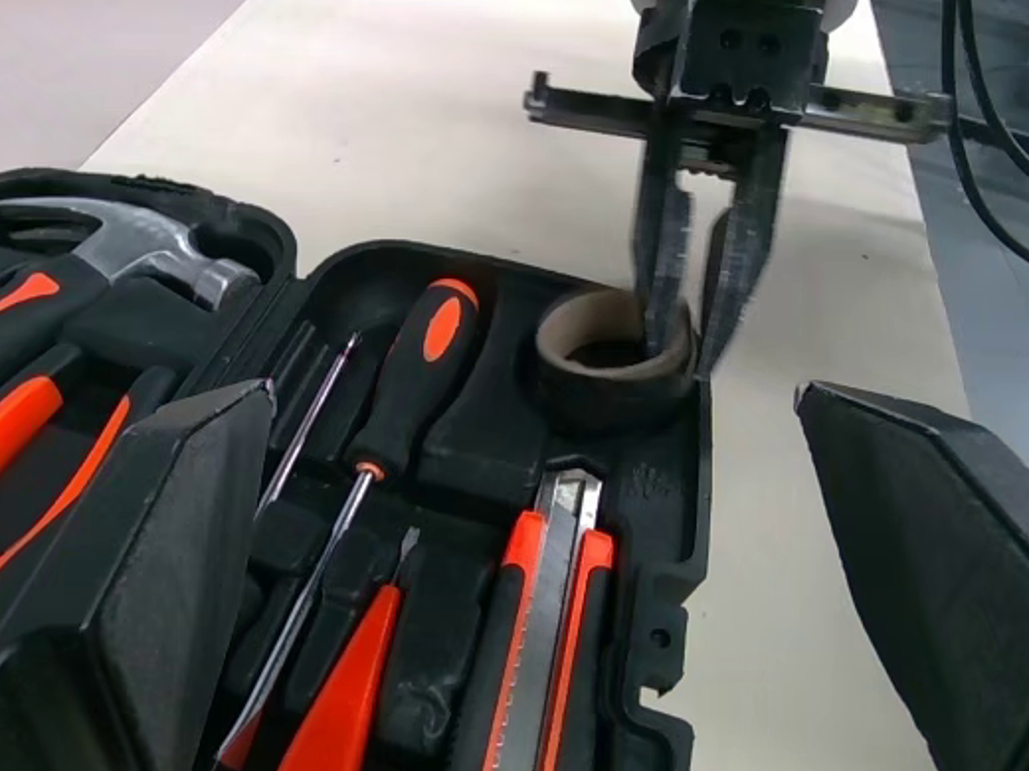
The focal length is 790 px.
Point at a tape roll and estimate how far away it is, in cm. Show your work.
Pixel: (590, 396)
Edge pixels: (539, 361), (693, 361)
Size in the image = 693 - 539 = 154 px
Real size ≈ 4.8 cm
Distance = focal length × real size / size in the image = 790 × 4.8 / 154 = 24.6 cm
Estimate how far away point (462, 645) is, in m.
0.193
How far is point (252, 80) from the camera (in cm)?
40.9
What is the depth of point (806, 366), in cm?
28.5
